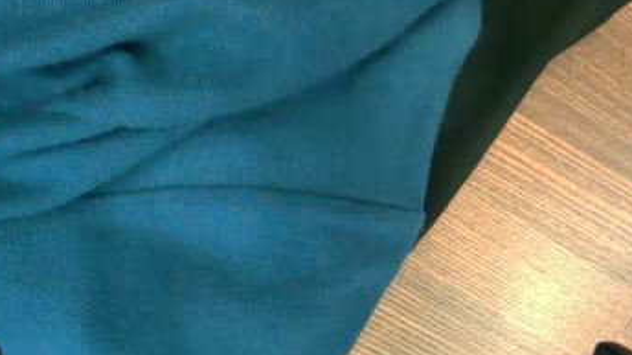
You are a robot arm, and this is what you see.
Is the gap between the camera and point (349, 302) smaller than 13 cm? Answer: no
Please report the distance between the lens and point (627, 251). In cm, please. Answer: Roughly 28.9 cm from the viewpoint.
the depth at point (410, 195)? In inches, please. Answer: Maybe 8.6 in.
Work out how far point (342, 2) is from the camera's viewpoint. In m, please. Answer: Point (342, 2) sits about 0.173 m away.
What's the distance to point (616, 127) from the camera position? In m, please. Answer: 0.273 m or so.
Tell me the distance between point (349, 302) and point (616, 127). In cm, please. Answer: It comes to 15.5 cm.
